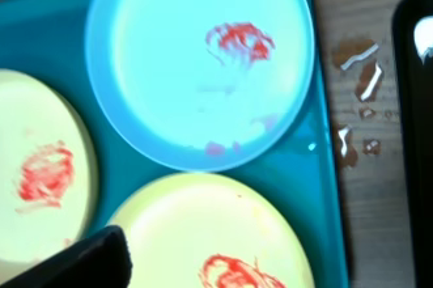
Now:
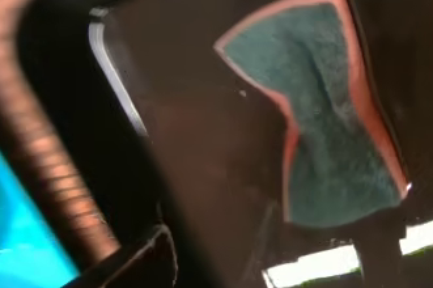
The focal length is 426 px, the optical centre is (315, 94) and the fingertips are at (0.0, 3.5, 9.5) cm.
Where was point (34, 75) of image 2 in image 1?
[395, 38]
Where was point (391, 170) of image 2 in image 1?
out of view
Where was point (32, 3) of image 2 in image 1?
out of view
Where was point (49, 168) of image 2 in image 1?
[335, 103]
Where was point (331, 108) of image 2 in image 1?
out of view
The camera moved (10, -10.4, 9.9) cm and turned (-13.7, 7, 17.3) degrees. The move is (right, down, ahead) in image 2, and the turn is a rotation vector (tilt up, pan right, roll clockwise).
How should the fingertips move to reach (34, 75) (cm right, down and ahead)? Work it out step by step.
Same point in image 1: (395, 38)
Lens distortion: small
Without the rotation = (395, 38) rotated by (13.7, -7, -17.3) degrees = (309, -83)
Shift in x = 309 - 34 = 275 px
Pixels from centre = 309 - 315 = -6 px
Depth = (focal length * move right - pixels from centre * move ahead) / shift = (426 * 10 - (-6) * 9.9) / 275 = (4260 - (-59.4)) / 275 = 4319.4 / 275 = 15.7 cm
Right of the camera = (x - centre x) * depth / focal length = (34 - 315) * 15.7 / 426 = -10.4 cm
Down from the camera = (y - centre y) * depth / focal length = (75 - 94) * 15.7 / 426 = -0.7 cm
Offset = (right, down, depth) - fingertips = (-10.4, -0.7, 15.7) - (0.0, 3.5, 9.5) = (-10.4, -4.2, 6.2) cm
Would closing now pinch that exact spot? no
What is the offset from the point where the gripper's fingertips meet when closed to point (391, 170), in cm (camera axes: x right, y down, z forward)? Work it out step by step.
Same point in image 1: out of view, so can't triangulate
Depth ~ 19.5 cm
Right of the camera = (x - centre x) * depth / focal length = (391 - 315) * 19.5 / 426 = 3.5 cm
Down from the camera = (y - centre y) * depth / focal length = (170 - 94) * 19.5 / 426 = 3.5 cm
Offset = (right, down, depth) - fingertips = (3.5, 3.5, 19.5) - (0.0, 3.5, 9.5) = (3.5, 0.0, 10.0) cm
Would closing now pinch that exact spot? no
